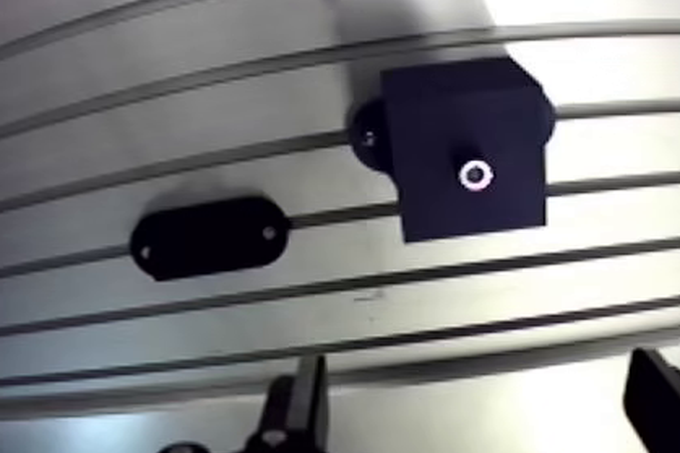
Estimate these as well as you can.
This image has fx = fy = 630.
Q1. check: width of the black oval holder plate at pixel x=216, y=237 < 0.028 meters? True or false?
A1. false

